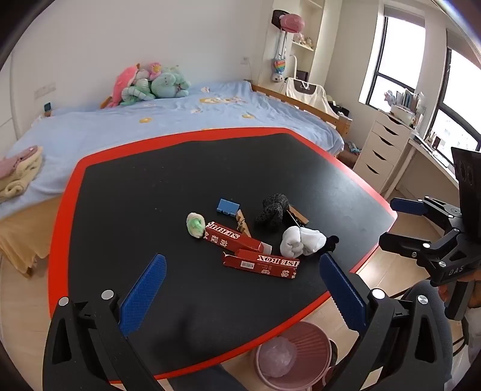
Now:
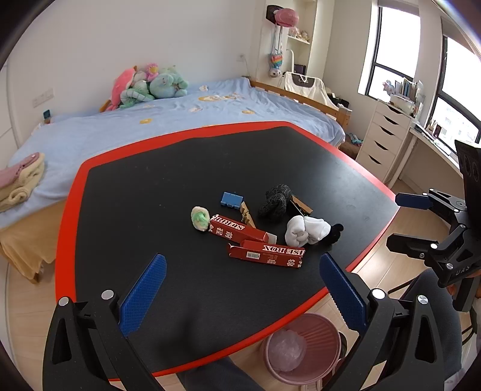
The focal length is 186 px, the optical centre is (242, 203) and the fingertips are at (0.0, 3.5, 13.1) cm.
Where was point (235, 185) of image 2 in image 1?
[232, 191]
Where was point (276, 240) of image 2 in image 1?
[271, 251]
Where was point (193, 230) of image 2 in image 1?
[188, 236]
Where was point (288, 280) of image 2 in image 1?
[283, 290]
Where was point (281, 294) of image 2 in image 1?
[274, 305]
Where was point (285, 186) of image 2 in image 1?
[282, 195]
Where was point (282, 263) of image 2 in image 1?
[276, 273]
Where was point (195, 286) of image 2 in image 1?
[188, 294]
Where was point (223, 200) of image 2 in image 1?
[219, 207]
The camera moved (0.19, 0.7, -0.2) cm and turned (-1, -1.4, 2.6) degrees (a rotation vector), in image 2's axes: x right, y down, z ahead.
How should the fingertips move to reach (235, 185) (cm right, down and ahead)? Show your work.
Match in image 1: (232, 191)
Lens distortion: small
Without the rotation = (232, 191) rotated by (1, 1.4, -2.6) degrees = (236, 188)
Disparity in y = 188 - 185 = 3 px, too small to triangulate
Depth by eye ~ 33.5 cm
Right of the camera ~ -1.2 cm
Down from the camera ~ -3.4 cm
From the fingertips = (right, down, depth) - fingertips = (-1.2, -3.4, 33.5) - (0.0, 3.5, 13.1) = (-1.2, -6.9, 20.4) cm
Between the fingers? no
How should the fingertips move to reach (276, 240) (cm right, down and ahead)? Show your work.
Match in image 1: (271, 251)
Lens distortion: small
Without the rotation = (271, 251) rotated by (1, 1.4, -2.6) degrees = (278, 246)
Disparity in y = 246 - 240 = 6 px, too small to triangulate
Depth by eye ~ 24.1 cm
Right of the camera = (x - centre x) * depth / focal length = (276 - 242) * 24.1 / 186 = 4.4 cm
Down from the camera = (y - centre y) * depth / focal length = (240 - 203) * 24.1 / 186 = 4.8 cm
From the fingertips = (right, down, depth) - fingertips = (4.4, 4.8, 24.1) - (0.0, 3.5, 13.1) = (4.4, 1.3, 11.0) cm
Between the fingers? no
